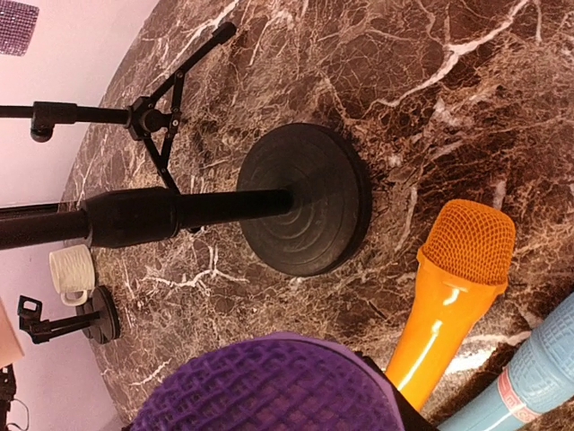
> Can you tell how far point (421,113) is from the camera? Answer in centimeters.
The camera is 16.2 centimeters from point (421,113).
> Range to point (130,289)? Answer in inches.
Roughly 17.3 inches.
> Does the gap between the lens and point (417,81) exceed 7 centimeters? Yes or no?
Yes
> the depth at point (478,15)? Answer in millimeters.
Looks like 129 millimeters.
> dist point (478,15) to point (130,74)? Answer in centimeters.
approx 43.9 centimeters
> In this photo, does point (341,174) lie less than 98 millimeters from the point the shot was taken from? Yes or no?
No
